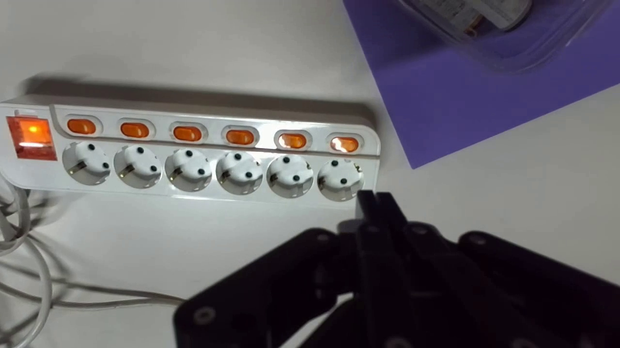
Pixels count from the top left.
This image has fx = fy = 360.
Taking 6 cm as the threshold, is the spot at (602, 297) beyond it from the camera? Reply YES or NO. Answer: YES
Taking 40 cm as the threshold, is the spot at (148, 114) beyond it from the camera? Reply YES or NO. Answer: NO
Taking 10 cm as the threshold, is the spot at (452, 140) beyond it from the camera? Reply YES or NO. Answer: YES
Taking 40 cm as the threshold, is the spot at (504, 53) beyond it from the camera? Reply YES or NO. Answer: NO
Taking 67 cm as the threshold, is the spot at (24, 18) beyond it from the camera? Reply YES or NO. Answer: NO
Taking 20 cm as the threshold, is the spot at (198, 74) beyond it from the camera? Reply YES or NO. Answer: YES
